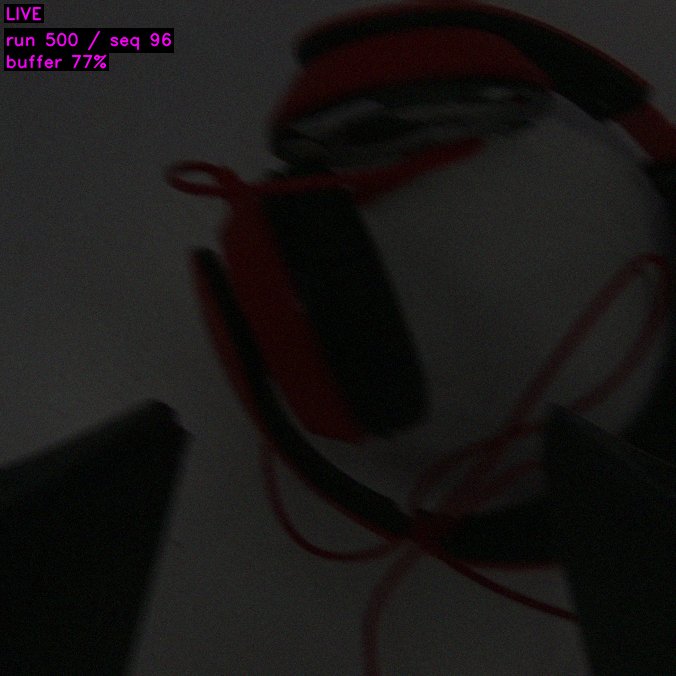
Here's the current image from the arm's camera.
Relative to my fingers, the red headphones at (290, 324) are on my left.
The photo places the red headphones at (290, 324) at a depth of 156 mm.
